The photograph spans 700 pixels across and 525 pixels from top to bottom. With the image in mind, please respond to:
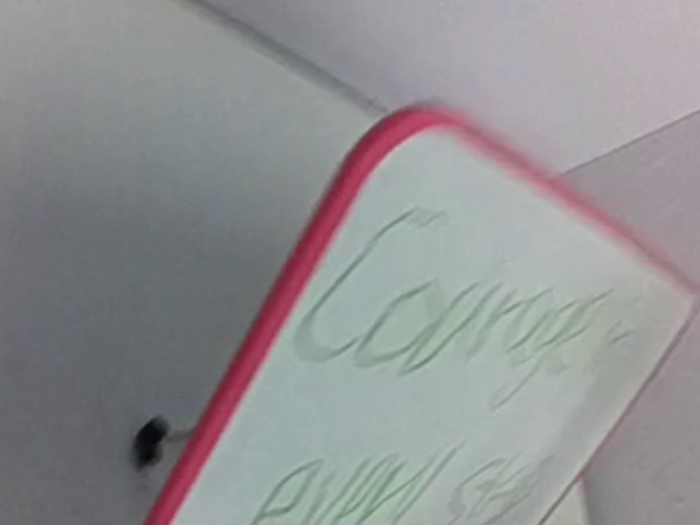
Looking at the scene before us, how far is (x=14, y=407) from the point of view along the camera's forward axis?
31.7 cm

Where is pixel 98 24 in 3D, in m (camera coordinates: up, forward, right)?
(0.169, 0.475, -0.173)

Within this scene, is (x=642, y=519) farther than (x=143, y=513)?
Yes

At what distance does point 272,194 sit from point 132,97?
0.132 m

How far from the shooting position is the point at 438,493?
319mm

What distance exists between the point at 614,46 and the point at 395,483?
2.008 ft

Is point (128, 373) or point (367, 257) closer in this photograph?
point (367, 257)

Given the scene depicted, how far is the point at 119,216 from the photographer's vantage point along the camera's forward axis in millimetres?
421

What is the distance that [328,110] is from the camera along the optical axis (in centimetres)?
66.5

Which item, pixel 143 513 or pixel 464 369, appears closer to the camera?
pixel 464 369

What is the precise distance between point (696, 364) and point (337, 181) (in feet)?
2.425

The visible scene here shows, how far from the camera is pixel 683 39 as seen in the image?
2.384 feet

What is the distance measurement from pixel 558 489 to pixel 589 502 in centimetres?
41.6

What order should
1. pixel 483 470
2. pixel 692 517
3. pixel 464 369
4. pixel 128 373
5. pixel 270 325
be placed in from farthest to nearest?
pixel 692 517
pixel 128 373
pixel 483 470
pixel 464 369
pixel 270 325

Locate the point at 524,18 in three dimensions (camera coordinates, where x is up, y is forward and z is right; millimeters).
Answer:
(240, 683, 172)

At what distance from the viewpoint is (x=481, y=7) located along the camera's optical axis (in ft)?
2.180

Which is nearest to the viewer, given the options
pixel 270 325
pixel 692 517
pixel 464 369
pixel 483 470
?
pixel 270 325

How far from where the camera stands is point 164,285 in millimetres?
428

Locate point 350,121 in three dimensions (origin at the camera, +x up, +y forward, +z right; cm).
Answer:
(13.3, 68.6, 0.1)

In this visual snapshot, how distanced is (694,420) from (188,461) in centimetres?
73.0

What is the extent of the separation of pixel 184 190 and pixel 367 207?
12.23 inches

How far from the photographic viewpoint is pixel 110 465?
13.68 inches

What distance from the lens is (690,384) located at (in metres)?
0.782
